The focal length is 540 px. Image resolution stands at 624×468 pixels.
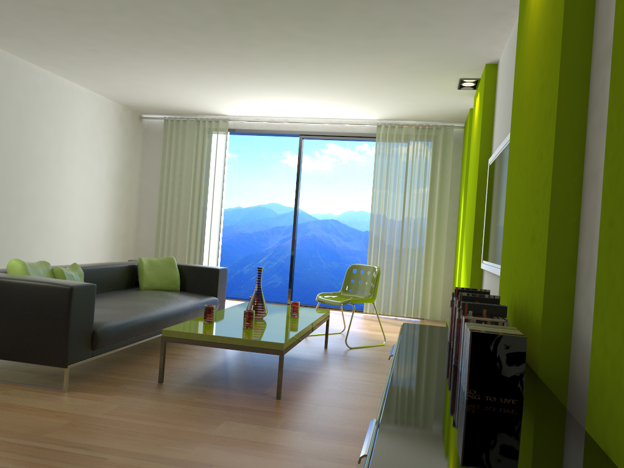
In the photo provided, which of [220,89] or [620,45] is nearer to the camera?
[620,45]

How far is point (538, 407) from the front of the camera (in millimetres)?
1511

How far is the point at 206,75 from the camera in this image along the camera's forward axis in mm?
5771

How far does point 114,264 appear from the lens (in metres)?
4.96

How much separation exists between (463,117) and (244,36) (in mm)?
3361

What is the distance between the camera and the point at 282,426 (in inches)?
112

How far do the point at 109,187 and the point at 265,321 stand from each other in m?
4.29

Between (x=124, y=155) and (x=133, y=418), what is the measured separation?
5556mm

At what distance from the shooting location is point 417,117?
7000mm

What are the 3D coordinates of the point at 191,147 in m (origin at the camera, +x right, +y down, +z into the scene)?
(-1.76, -1.25, 7.85)

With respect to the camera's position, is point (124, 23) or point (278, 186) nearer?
point (124, 23)

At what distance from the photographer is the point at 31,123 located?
5.84m

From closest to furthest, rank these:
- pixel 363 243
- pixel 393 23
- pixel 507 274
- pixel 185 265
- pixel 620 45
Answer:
pixel 620 45
pixel 507 274
pixel 393 23
pixel 185 265
pixel 363 243

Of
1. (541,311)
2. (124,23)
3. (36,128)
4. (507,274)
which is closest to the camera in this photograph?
(541,311)

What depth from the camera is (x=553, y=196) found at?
6.27 ft

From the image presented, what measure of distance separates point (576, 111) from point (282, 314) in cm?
305

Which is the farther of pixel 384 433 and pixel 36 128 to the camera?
pixel 36 128

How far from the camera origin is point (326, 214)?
45.3 feet

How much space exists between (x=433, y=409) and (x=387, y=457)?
0.37 m

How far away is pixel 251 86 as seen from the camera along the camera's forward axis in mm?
6053

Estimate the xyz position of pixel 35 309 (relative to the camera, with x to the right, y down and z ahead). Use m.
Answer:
(-1.62, 0.44, 3.16)

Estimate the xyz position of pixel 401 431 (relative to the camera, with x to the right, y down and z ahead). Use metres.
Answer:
(0.21, 0.45, 1.25)

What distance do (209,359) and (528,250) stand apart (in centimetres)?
274
